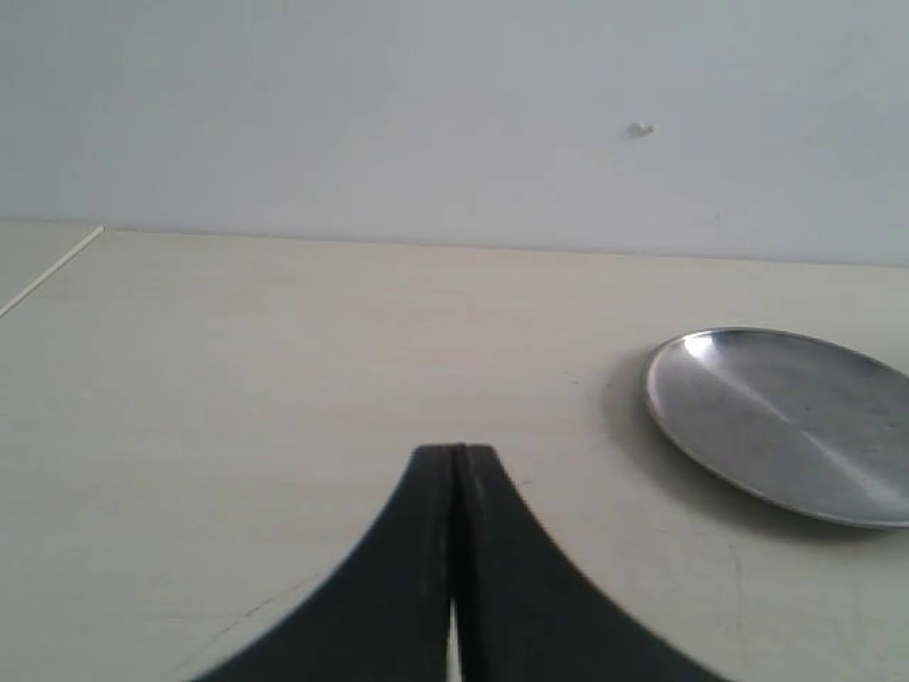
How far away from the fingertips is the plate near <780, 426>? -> approx. 40.4 centimeters
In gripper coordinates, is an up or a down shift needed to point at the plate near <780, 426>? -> down
